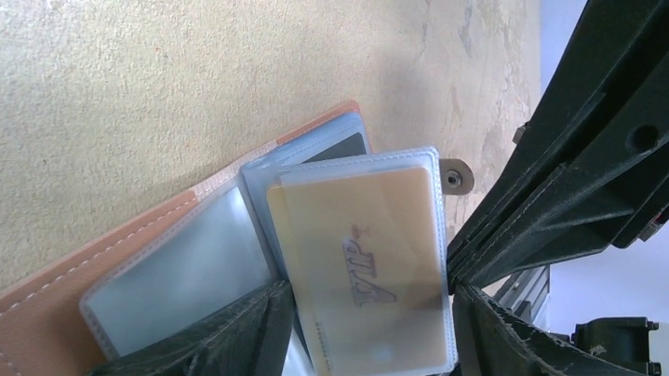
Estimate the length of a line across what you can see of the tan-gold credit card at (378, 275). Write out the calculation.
Real size ≈ 5.4 cm
Edge pixels: (293, 287), (443, 267)
Size in the image = √((443 - 293)² + (287 - 267)²) = 151 px
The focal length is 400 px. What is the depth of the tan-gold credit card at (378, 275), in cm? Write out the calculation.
Distance from the camera = focal length · real size / size in the image = 400 · 5.4 / 151 = 14.3 cm
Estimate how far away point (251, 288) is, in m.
0.142
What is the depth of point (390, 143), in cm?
23.0
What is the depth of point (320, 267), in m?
0.140
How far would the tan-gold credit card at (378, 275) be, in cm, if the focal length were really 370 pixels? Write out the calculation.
Distance from the camera = focal length · real size / size in the image = 370 · 5.4 / 151 = 13.2 cm
